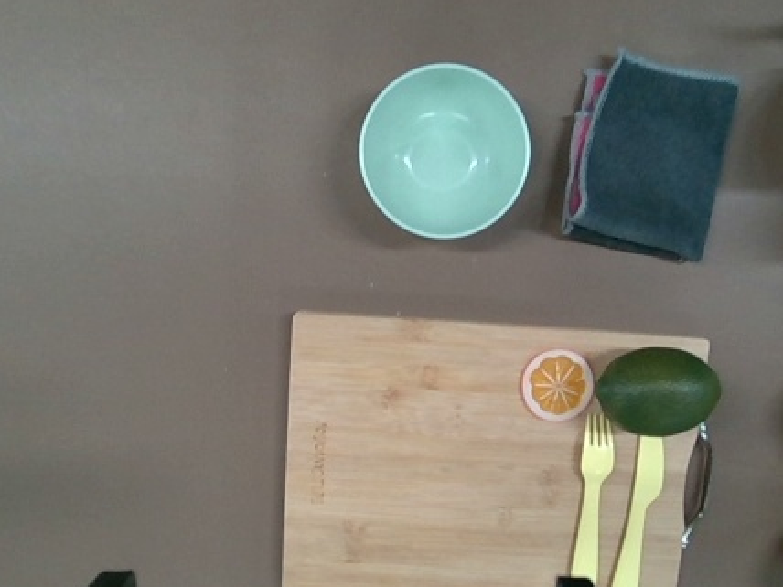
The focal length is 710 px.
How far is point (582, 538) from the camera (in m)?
0.584
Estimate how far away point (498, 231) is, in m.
0.562
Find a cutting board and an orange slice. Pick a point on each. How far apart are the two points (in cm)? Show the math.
Cutting board: pixel (434, 496), depth ~ 58.1 cm
Orange slice: pixel (555, 379), depth ~ 56.2 cm
Difference in the image plane ~ 13.6 cm
Depth difference = 58.1 - 56.2 = 1.9 cm
Straight-line distance = sqrt(difference in the image plane**2 + depth difference**2) = sqrt(13.6**2 + 1.9**2) = 13.7 cm
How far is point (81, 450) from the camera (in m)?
0.585
